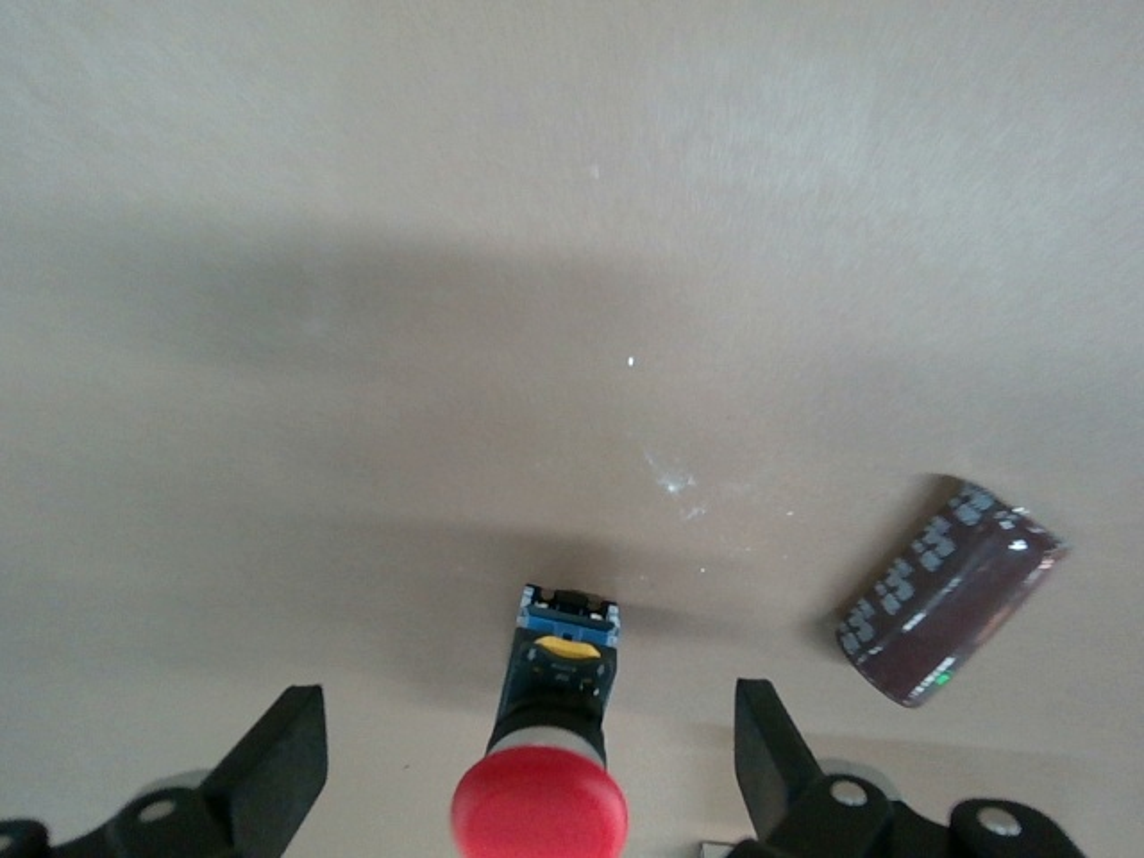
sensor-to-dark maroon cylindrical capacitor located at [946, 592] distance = 7 in
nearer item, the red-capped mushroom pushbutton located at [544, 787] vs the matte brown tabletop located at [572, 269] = the red-capped mushroom pushbutton
